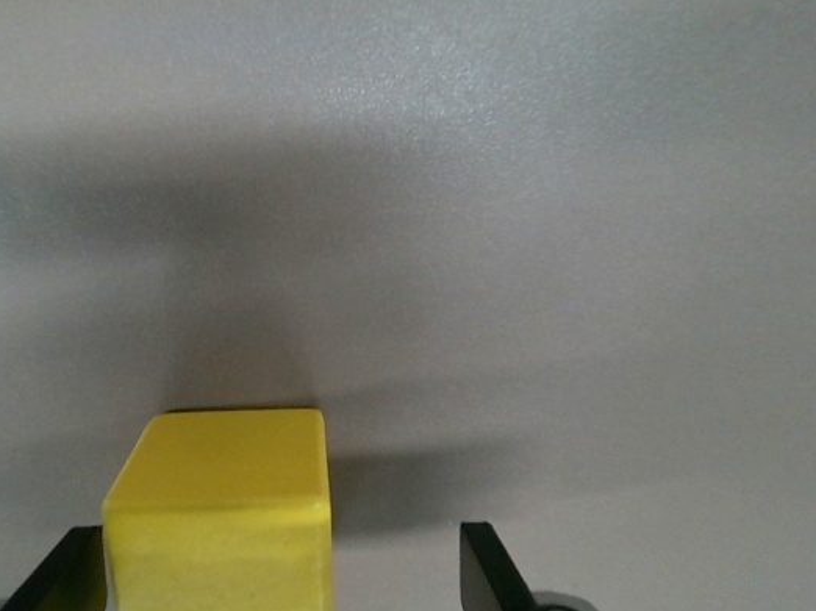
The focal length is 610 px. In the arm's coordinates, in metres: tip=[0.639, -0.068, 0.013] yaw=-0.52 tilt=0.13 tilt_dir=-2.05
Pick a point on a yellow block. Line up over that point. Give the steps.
Yellow block: pixel (216, 507)
Where the gripper would land: (282, 535)
Gap right in the picture ≈ -0.011 m
Gap up in the picture ≈ 0.027 m
Picture right, in the arm's axes = (cos(yaw), sin(yaw)) = (cos(-0.52), sin(-0.52)) = (0.868, -0.497)
Picture up, in the arm's axes = (-sin(yaw), cos(yaw)) = (0.497, 0.868)
Move = gap right × picture right + gap up × picture up = -0.011 × (0.868, -0.497) + 0.027 × (0.497, 0.868) = (0.004, 0.029) m
Target = tip + move = (0.639, -0.068) + (0.004, 0.029) = (0.643, -0.039) m
Distance to move = √(0.004² + 0.029²) = 0.029 m
Lined up before the move (within 0.02 m)? 0.029 ≥ 0.02, so no
